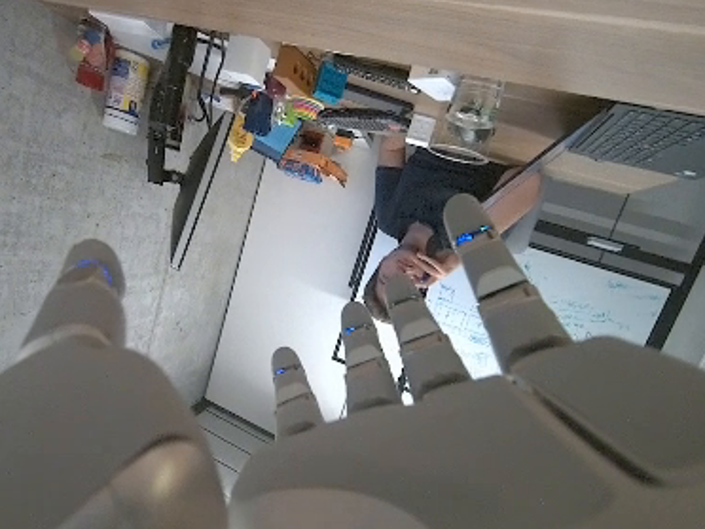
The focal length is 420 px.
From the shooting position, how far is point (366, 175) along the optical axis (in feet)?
7.76

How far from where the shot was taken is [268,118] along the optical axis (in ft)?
4.25

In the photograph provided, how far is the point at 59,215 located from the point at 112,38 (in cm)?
50.7

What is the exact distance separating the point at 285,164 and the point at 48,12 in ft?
4.38

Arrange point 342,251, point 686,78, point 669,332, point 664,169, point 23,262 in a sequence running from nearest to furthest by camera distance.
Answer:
point 686,78 → point 664,169 → point 23,262 → point 669,332 → point 342,251

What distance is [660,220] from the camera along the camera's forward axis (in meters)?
2.06

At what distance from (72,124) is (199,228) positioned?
89.7 centimetres

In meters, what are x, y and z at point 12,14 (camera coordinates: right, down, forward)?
(-0.834, -0.572, 0.919)

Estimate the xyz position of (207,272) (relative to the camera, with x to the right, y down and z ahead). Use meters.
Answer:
(-0.798, 0.037, 2.189)

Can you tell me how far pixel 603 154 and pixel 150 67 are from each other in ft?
4.04

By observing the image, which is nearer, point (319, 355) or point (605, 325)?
point (605, 325)

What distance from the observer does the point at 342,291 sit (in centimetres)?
236.1

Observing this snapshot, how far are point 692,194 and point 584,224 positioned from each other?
0.36 metres

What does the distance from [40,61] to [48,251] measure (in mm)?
498

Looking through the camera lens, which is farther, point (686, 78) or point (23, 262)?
point (23, 262)

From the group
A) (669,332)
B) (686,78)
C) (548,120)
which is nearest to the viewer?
(686,78)

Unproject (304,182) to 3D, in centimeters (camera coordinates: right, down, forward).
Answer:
(-29.5, -42.2, 243.3)

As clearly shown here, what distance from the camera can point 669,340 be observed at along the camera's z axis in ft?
6.78

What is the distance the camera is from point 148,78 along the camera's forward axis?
1308 mm

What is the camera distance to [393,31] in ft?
1.82

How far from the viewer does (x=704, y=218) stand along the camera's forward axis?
2.04 metres

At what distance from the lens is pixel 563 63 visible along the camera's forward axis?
1.789ft

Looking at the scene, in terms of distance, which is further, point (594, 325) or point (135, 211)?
point (594, 325)
